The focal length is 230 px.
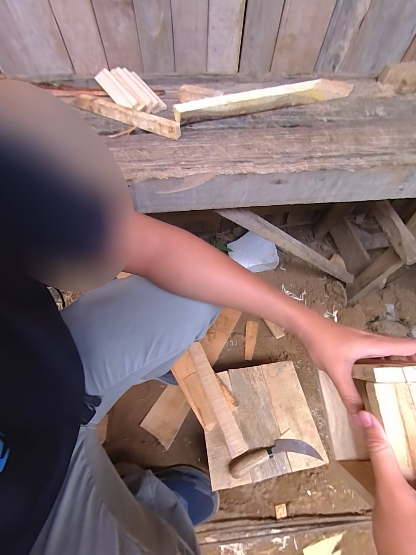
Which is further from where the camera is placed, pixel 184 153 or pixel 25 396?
pixel 184 153

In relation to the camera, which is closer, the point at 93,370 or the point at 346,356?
the point at 346,356

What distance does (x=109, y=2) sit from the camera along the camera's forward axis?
0.503m

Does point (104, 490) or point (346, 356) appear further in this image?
point (104, 490)

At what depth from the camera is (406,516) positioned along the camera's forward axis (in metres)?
0.181

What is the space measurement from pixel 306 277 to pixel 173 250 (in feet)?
2.664

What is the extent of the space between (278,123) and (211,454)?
2.328ft

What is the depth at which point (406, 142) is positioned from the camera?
39.1cm

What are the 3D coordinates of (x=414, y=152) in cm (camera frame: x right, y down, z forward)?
(35.3, -21.3, 38.6)

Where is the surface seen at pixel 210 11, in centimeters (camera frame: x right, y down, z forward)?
(0.6, -58.6, 49.9)

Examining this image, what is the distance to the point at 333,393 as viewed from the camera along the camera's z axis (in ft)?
1.158

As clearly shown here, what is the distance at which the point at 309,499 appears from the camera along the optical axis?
55.9 cm

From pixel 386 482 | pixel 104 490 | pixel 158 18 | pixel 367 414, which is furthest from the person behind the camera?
pixel 158 18

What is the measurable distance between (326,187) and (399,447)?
0.372 metres

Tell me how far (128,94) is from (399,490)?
0.647 m

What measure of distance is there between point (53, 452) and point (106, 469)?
18.4 cm

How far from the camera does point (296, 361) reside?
0.731 meters

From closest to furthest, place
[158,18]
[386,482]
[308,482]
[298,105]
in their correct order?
1. [386,482]
2. [298,105]
3. [158,18]
4. [308,482]

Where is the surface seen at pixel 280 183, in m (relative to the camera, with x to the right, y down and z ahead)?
(0.124, -0.160, 0.387)

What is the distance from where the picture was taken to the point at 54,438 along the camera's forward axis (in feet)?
0.816

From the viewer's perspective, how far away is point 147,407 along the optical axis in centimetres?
64.3

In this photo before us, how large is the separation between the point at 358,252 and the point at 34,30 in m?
1.146

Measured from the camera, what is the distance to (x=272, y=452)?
519mm
